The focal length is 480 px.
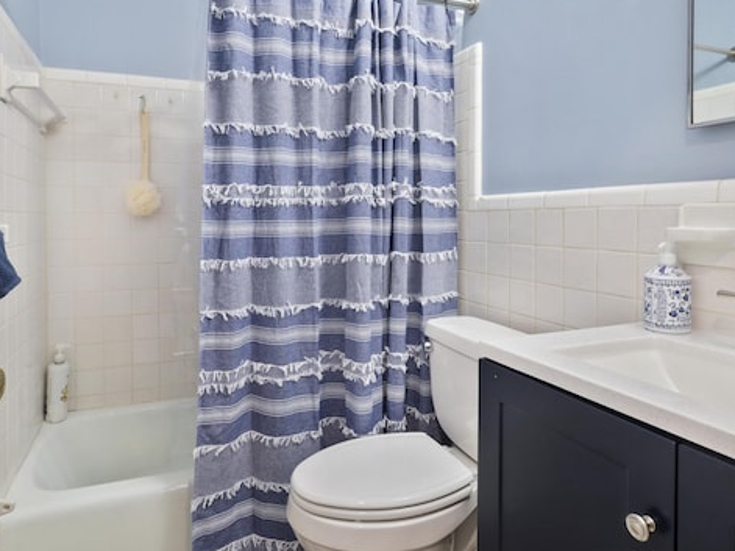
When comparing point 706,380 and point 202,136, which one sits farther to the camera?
point 202,136

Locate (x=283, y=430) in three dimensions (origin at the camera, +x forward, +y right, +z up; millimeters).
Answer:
(1535, -275, -501)

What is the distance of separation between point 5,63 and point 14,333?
2.85ft

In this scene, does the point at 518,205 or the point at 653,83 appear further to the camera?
the point at 518,205

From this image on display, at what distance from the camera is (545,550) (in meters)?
0.78

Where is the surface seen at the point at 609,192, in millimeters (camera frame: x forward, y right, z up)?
(1193, 597, 205)

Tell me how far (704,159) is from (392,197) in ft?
2.86

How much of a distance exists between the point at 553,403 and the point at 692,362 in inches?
14.0

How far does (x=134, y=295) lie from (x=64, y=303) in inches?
11.4

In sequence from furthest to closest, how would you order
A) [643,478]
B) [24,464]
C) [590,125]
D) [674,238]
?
[24,464] > [590,125] > [674,238] > [643,478]

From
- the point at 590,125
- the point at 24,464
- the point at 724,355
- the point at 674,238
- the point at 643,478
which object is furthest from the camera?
the point at 24,464

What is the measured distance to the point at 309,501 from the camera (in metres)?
1.14

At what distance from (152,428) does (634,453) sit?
208 cm

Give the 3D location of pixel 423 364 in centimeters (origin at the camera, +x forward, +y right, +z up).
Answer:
(173, 20, -32)

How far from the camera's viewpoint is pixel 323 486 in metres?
1.19

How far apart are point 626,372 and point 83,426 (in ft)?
6.84

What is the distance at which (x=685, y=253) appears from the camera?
1.04 meters

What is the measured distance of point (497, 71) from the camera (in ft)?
5.25

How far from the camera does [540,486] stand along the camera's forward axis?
789 millimetres

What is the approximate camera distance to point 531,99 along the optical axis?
4.84 ft

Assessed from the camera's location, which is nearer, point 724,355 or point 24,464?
point 724,355

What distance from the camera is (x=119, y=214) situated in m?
2.17

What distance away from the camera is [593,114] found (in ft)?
4.19
